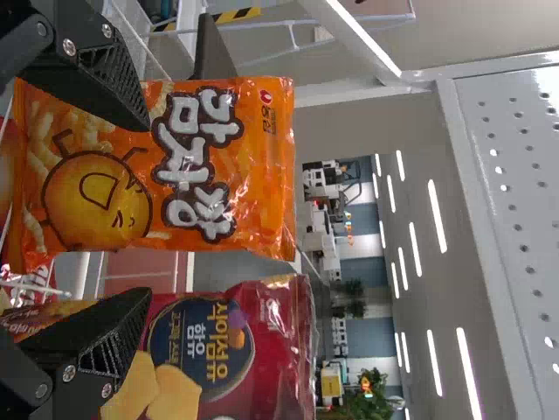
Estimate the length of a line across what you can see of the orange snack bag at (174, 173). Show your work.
Physical size ≈ 21.8 cm
Edges: (16, 175), (292, 172)
Size in pixels = √((292 - 16)² + (175 - 172)²) = 276 px
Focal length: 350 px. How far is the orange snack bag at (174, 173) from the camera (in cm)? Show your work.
Distance from the camera = focal length · physical size / size in pixels = 350 · 21.8 / 276 = 27.6 cm
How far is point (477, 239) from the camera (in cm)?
25.6
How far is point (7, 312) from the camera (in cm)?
21.9
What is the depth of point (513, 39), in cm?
164.2
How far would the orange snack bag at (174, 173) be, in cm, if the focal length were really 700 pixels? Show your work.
Distance from the camera = focal length · physical size / size in pixels = 700 · 21.8 / 276 = 55.3 cm
